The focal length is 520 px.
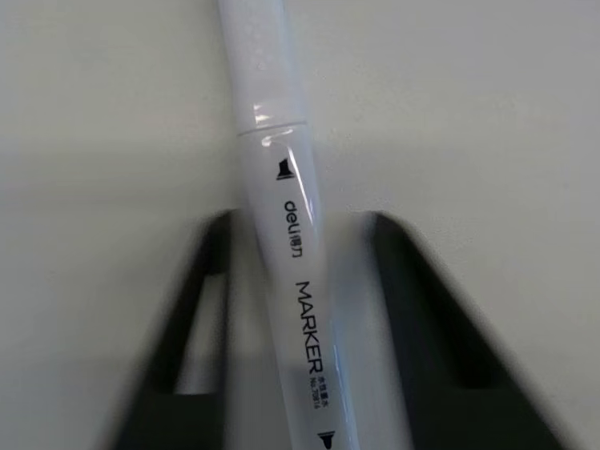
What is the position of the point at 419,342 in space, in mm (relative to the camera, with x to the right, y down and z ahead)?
(19, 19, 84)

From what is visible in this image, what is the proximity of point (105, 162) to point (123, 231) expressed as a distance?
0.02m

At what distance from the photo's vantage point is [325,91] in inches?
4.96

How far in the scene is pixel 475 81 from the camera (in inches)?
5.09

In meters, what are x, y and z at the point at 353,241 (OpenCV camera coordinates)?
(0.013, 0.004, 0.129)

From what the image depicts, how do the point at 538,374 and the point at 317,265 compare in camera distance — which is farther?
the point at 538,374

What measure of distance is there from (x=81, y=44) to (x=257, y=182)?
0.179ft

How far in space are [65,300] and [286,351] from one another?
5.7 cm

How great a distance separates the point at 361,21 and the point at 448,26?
0.82 inches

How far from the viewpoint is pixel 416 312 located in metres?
0.09

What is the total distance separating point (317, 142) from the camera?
0.13 meters

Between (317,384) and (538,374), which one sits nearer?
(317,384)

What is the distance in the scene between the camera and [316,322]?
0.373ft

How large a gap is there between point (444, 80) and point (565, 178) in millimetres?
39

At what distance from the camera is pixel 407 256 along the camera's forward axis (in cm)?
10.3

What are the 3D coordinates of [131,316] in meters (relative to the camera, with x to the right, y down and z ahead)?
(-0.042, 0.023, 0.125)

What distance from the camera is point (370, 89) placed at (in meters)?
0.13

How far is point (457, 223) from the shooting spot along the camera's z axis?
5.15 inches

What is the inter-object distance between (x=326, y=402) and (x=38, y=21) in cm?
11.1

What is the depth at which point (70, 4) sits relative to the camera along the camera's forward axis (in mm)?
120
